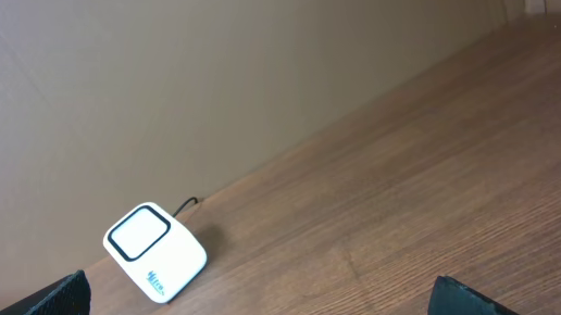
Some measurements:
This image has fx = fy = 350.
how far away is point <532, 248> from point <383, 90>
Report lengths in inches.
Around 16.2 in.
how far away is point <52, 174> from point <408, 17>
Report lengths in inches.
Around 25.7 in.
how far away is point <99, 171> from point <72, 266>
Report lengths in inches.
Around 8.4 in.
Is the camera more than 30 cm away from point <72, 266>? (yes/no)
yes
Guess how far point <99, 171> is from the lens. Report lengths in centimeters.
It's 58.8 cm away.
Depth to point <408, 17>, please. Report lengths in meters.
0.598 m or so.
